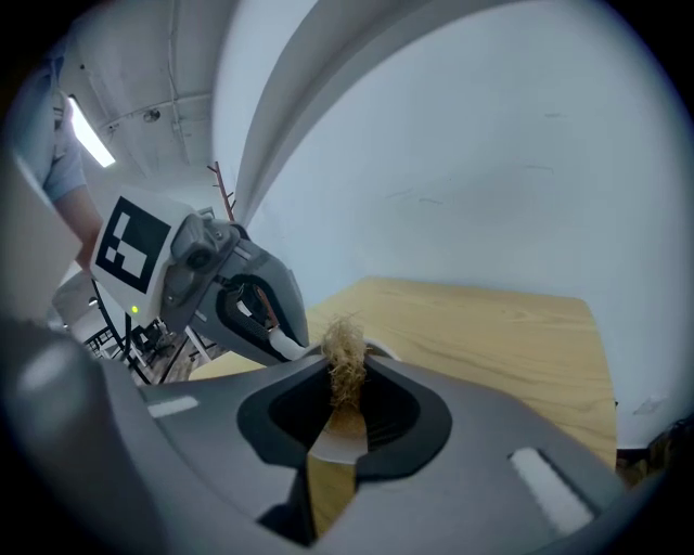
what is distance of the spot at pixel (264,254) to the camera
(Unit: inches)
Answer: Roughly 5.9 inches from the viewpoint.
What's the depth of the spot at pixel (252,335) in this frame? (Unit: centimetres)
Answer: The depth is 14.3 centimetres.
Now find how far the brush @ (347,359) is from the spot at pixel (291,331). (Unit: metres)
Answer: Best guess: 0.079 metres.
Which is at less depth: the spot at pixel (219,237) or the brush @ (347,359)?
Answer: The nearer one is the brush @ (347,359).
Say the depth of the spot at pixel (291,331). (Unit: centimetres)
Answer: Maybe 14.7 centimetres.
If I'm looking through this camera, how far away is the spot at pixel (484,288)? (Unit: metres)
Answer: 0.309 metres or so.
